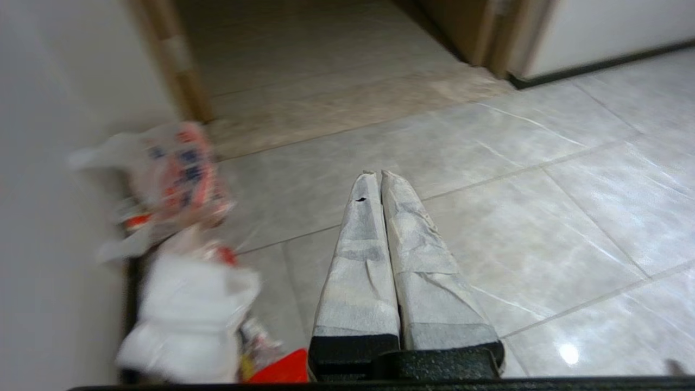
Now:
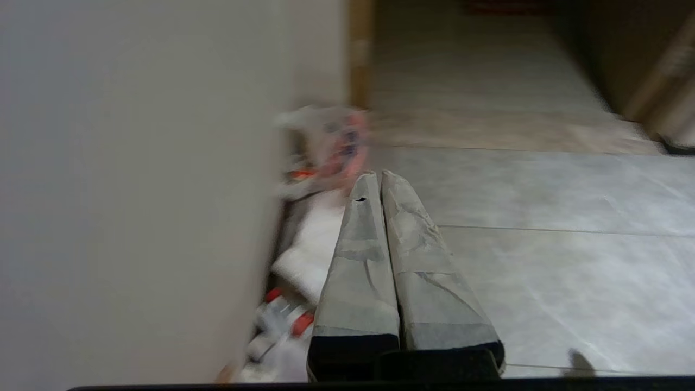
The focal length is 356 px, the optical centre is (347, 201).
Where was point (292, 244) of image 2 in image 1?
[136, 323]
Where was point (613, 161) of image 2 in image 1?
[477, 107]
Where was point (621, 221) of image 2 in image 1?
[502, 164]
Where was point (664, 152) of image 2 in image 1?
[515, 88]
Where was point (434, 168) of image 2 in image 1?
[307, 164]
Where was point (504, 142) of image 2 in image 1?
[373, 116]
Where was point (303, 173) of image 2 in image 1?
[140, 218]
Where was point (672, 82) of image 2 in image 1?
[502, 21]
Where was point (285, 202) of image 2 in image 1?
[131, 260]
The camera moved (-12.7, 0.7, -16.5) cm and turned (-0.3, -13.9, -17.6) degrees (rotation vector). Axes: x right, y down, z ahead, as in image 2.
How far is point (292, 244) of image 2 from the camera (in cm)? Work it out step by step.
In image 1: (136, 323)
Lens distortion: small
Corrected for the turn = (136, 323) rotated by (0.3, 13.9, 17.6) degrees = (216, 258)
Parallax in x = 216 - 292 = -76 px
Pixels from centre = 216 - 347 = -131 px
Depth = (focal length * move right - pixels from centre * move ahead) / parallax = (356 * (-12.7) - (-131) * (-16.5)) / (-76) = (-4521.2 - 2161.5) / (-76) = -6682.7 / (-76) = 87.9 cm
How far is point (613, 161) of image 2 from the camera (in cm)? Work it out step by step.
In image 1: (477, 107)
Lens distortion: small
Corrected for the turn = (477, 107) rotated by (0.3, 13.9, 17.6) degrees = (613, 156)
Parallax in y = 156 - 161 = -5 px, too small to triangulate
Depth by eye ≈ 126.6 cm
